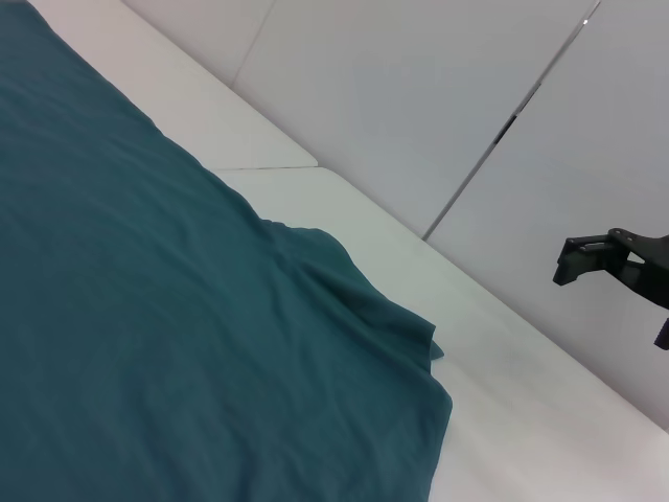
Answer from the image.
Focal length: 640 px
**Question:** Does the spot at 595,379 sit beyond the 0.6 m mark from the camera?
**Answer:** yes

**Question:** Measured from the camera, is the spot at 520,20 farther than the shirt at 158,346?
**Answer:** yes

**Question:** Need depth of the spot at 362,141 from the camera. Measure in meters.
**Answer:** 0.896 m

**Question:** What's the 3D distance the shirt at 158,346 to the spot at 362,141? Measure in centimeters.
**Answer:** 57.5 cm

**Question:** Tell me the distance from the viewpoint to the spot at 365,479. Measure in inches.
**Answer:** 15.4 in

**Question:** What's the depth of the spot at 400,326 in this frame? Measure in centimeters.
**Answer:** 55.4 cm

